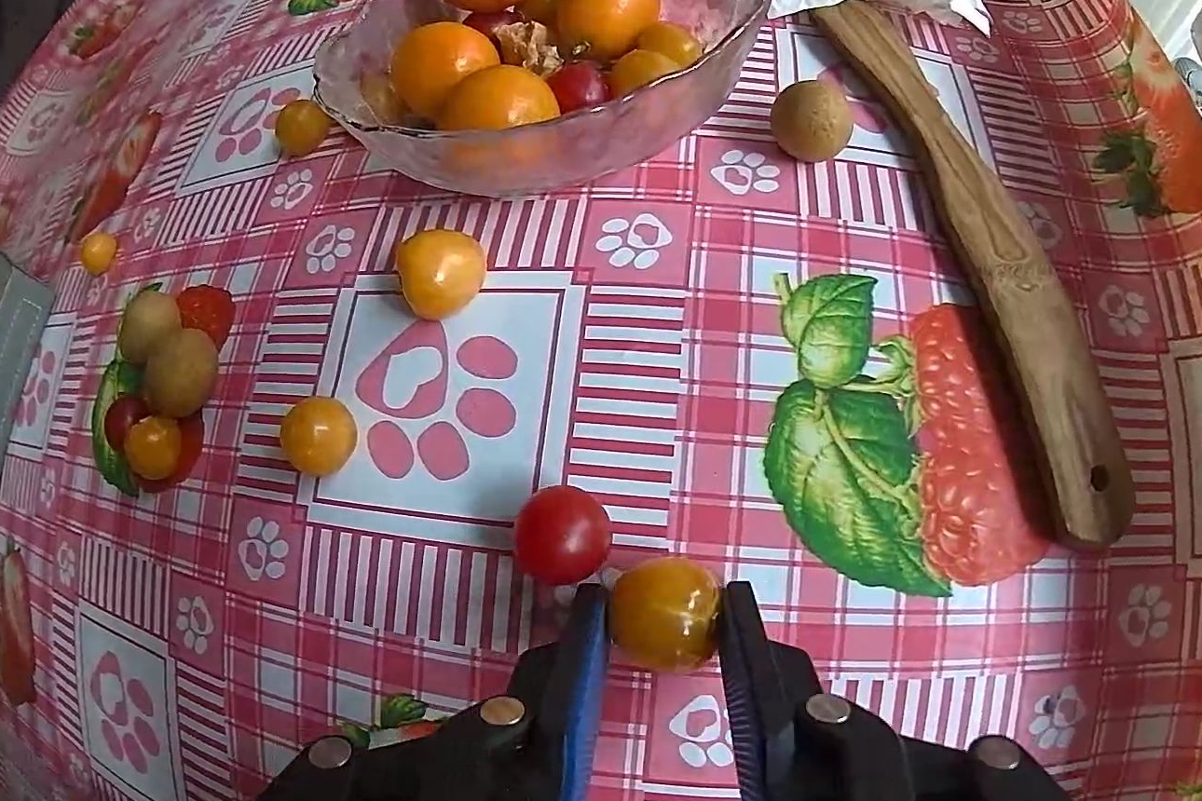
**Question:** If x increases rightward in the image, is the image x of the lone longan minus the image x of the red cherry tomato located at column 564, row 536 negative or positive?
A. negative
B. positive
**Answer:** B

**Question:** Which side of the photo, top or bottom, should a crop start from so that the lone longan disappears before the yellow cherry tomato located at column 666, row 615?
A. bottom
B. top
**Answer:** B

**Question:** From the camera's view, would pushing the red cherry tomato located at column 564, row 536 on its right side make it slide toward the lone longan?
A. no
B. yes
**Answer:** A

